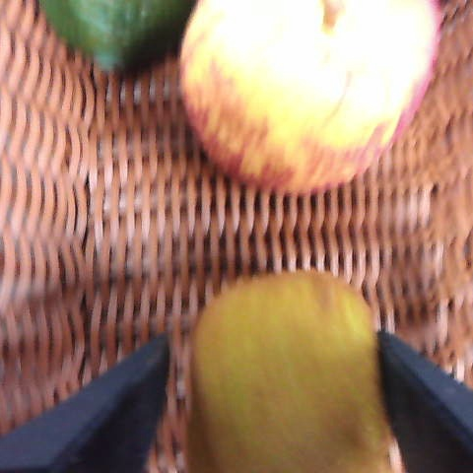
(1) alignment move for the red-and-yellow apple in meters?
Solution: Right: 0.007 m, up: 0.067 m
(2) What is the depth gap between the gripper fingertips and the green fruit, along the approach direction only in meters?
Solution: Approx. 0.044 m
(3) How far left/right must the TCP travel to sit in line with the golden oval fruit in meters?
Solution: Right: 0.002 m
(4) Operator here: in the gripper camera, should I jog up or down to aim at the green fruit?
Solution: Up
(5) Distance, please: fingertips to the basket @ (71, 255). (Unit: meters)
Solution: Approx. 0.074 m
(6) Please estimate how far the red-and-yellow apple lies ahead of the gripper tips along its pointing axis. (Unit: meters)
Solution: Approx. 0.006 m
